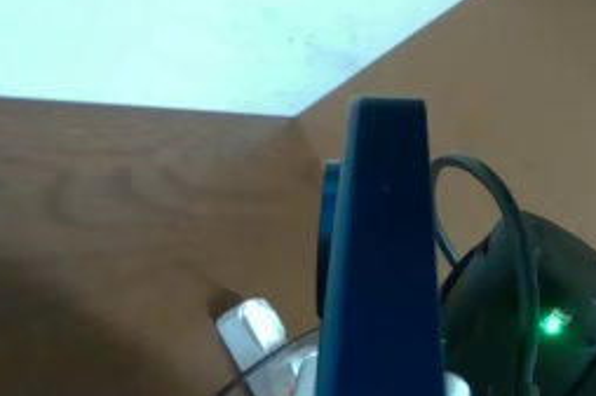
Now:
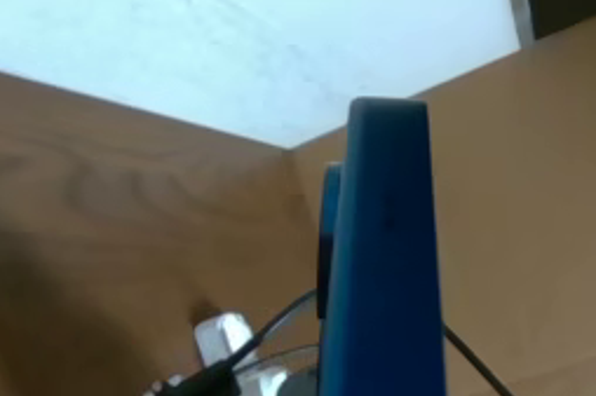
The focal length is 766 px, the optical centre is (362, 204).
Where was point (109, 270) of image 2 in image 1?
[109, 279]
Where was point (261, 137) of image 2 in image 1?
[258, 109]
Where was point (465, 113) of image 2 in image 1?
[467, 41]
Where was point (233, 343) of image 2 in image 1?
[259, 329]
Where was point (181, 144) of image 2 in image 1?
[171, 132]
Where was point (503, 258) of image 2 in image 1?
[533, 188]
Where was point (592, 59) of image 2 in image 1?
out of view
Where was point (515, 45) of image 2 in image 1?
out of view
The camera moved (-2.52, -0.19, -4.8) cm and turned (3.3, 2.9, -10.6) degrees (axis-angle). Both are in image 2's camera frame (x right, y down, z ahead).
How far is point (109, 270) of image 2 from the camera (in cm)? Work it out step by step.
Same point in image 1: (109, 279)
Lens distortion: small
Corrected for the turn = (109, 279) rotated by (-3.3, -2.9, 10.6) degrees = (50, 273)
Disparity in x = 50 - 109 = -59 px
Pixels from centre = 50 - 362 = -312 px
Depth = (focal length * move right - pixels from centre * move ahead) / disparity = (766 * (-2.52) - (-312) * (-4.8)) / (-59) = (-1930.32 - 1497.6) / (-59) = -3427.92 / (-59) = 58.1 cm
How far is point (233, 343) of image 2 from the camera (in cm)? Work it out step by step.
Same point in image 1: (259, 329)
Lens distortion: small
Corrected for the turn = (259, 329) rotated by (-3.3, -2.9, 10.6) degrees = (192, 351)
Disparity in x = 192 - 233 = -41 px
Pixels from centre = 192 - 362 = -170 px
Depth = (focal length * move right - pixels from centre * move ahead) / disparity = (766 * (-2.52) - (-170) * (-4.8)) / (-41) = (-1930.32 - 816) / (-41) = -2746.32 / (-41) = 67.0 cm
